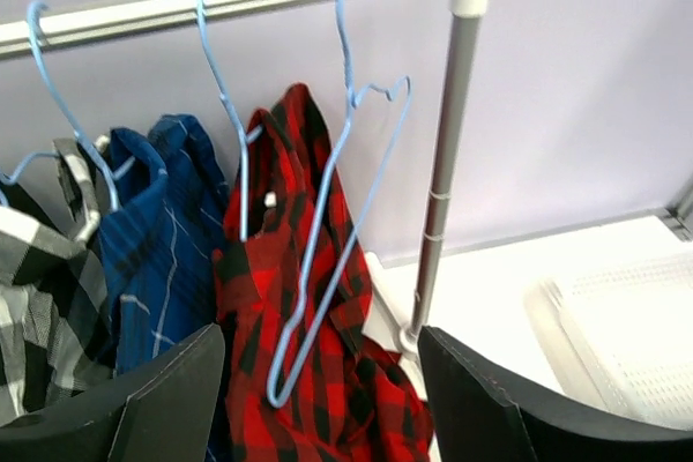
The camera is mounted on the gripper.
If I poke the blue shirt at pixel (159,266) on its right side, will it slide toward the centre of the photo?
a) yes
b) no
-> b) no
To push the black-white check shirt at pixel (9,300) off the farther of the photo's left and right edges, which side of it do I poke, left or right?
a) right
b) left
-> b) left
